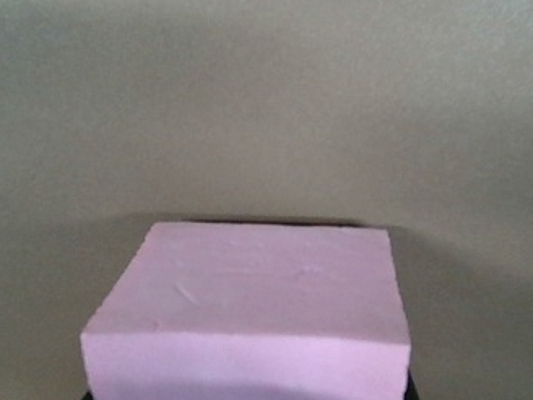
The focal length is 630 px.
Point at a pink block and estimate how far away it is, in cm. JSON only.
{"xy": [246, 348], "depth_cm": 12.0}
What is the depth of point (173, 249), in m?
0.16
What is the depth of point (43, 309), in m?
0.19
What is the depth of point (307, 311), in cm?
12.9
